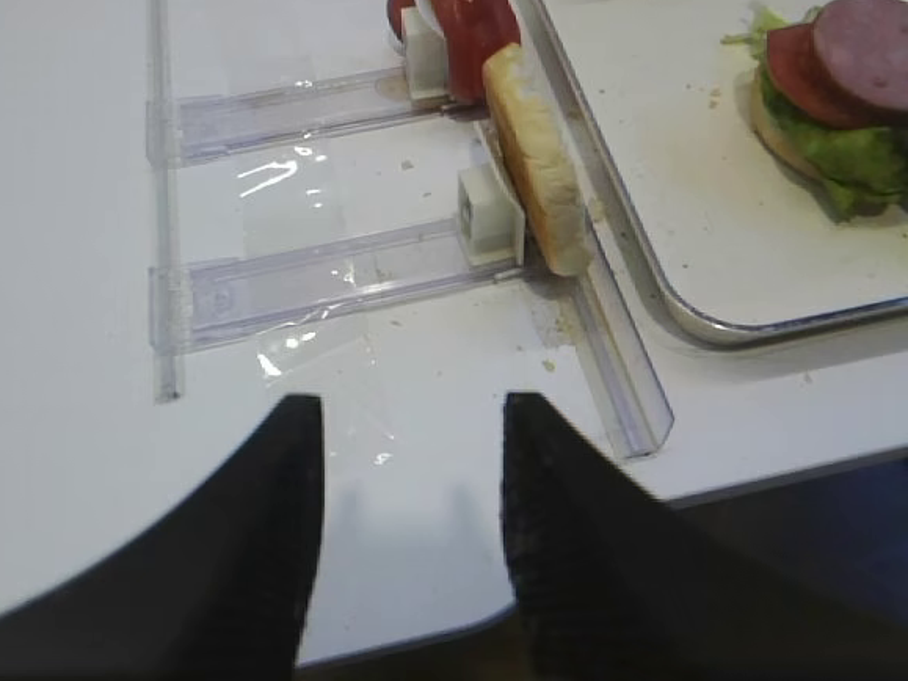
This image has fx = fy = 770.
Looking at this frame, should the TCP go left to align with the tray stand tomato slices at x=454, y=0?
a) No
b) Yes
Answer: a) No
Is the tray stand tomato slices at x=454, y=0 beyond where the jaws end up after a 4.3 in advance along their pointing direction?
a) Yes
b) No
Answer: a) Yes
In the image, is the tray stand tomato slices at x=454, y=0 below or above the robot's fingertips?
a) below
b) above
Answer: b) above
